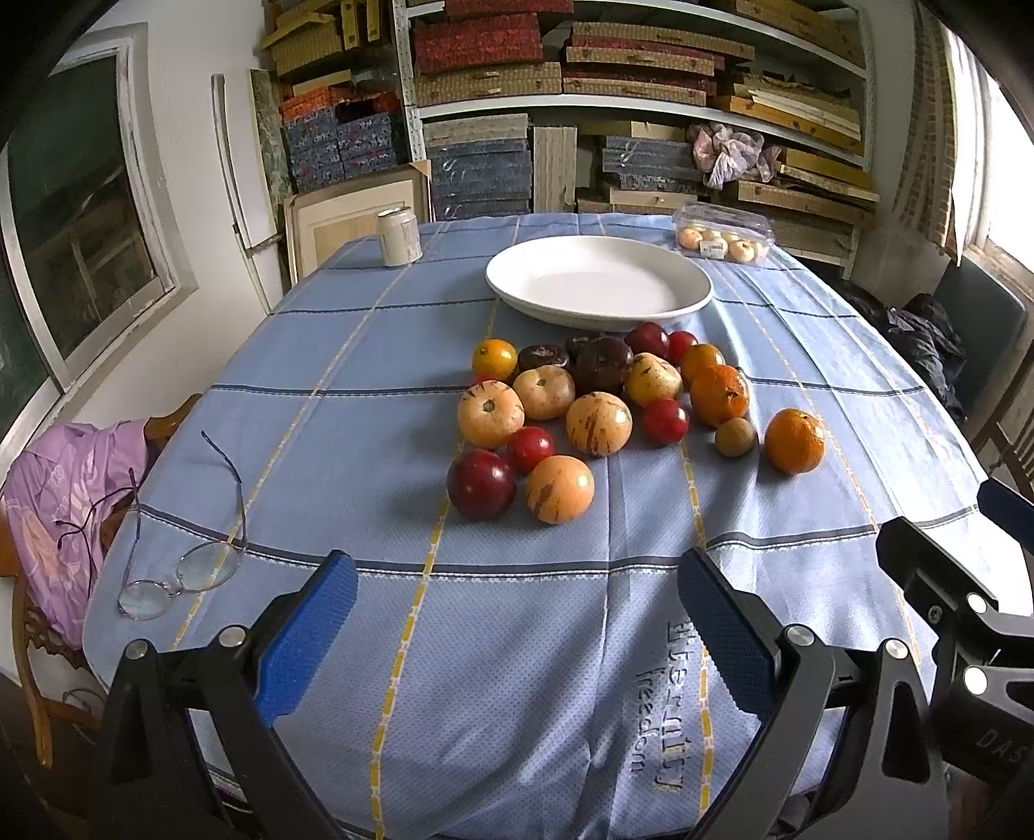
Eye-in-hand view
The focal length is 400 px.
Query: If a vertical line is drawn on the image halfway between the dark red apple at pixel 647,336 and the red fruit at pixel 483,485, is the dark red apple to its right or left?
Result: right
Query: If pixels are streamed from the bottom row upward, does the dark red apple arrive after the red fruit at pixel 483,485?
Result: yes
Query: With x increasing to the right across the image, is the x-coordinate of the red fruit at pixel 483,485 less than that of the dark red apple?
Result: yes
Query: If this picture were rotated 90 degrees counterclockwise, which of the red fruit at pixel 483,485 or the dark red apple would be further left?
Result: the dark red apple
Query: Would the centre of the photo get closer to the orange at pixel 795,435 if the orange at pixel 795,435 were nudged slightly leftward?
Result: yes
